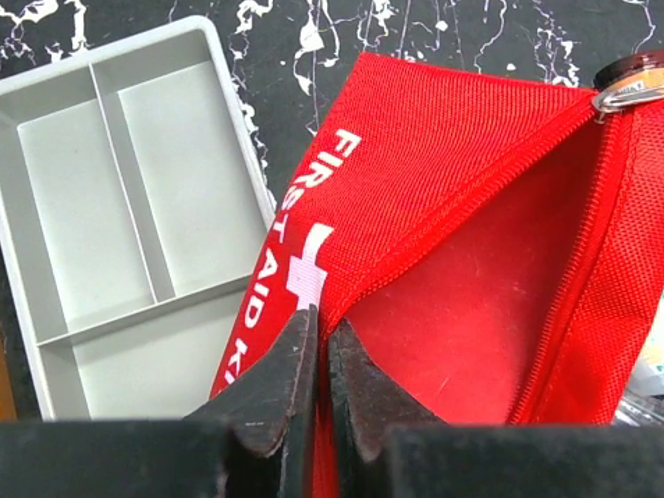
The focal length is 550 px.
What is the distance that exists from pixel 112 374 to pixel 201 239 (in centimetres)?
9.1

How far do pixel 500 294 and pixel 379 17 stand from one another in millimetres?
221

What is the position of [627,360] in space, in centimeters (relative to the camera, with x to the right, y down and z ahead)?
(8.7, 3.3, 15.9)

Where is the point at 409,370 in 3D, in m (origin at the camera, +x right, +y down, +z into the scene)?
(0.027, 0.042, 0.188)

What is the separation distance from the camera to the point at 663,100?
14.5cm

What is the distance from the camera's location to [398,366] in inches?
7.43

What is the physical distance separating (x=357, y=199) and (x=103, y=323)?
0.185 m

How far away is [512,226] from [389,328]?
54 millimetres

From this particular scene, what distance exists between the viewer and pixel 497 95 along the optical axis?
0.163 m

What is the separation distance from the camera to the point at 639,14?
32.8 centimetres

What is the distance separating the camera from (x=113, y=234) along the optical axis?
1.044 ft

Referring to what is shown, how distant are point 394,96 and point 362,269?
2.99 inches

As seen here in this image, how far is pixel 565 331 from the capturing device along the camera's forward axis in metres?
0.164

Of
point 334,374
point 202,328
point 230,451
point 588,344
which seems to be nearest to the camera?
point 230,451

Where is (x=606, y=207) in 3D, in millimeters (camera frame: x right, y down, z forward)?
(76, -11, 152)

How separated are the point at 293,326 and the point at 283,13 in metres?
0.264

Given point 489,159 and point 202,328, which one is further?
point 202,328

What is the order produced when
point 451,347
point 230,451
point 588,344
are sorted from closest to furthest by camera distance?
point 230,451
point 588,344
point 451,347

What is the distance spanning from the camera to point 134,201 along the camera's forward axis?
1.016 ft

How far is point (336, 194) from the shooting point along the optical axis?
0.537 ft

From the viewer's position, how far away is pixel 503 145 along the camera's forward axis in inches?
5.76

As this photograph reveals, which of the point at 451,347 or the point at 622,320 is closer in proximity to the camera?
the point at 622,320

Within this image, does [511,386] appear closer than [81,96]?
Yes
